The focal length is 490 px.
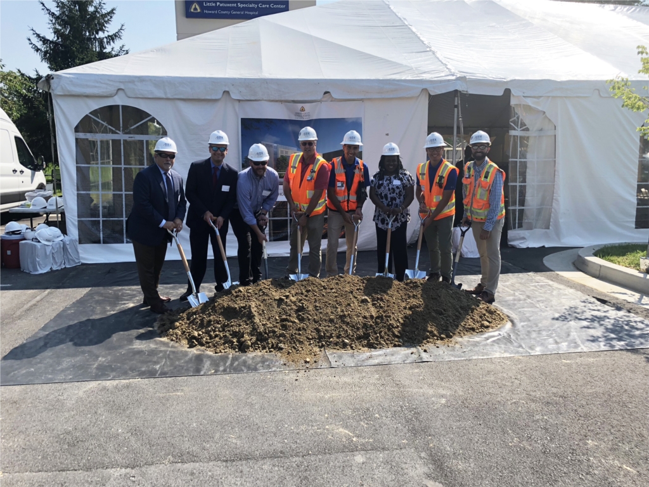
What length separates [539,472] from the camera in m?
2.64

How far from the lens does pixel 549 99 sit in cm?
858

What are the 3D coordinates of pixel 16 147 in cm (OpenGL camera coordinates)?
(-759, 236, -1212)

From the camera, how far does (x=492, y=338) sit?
4625 mm

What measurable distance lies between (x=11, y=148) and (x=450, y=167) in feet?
36.0

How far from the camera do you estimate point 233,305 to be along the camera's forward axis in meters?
4.76

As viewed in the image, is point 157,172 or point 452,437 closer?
point 452,437

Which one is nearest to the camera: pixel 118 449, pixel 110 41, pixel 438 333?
pixel 118 449

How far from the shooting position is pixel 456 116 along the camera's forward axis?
811 centimetres

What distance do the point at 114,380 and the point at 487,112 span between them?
11161mm

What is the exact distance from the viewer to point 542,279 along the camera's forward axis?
6801 millimetres

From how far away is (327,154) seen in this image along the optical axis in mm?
8367

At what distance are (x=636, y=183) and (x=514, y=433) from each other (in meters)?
8.12

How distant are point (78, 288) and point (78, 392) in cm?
326

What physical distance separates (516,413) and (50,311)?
491cm

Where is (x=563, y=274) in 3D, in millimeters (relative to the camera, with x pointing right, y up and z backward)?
(3460, -445, -7121)

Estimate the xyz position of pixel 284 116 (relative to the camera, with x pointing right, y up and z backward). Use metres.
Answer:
(-0.66, 2.10, -8.17)

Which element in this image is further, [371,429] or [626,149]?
[626,149]

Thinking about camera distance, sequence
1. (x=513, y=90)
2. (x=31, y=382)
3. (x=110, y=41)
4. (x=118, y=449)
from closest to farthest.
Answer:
(x=118, y=449)
(x=31, y=382)
(x=513, y=90)
(x=110, y=41)

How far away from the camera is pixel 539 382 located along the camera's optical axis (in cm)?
371

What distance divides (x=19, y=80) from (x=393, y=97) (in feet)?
82.4

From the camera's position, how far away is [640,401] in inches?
134

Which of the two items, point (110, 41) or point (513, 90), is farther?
point (110, 41)
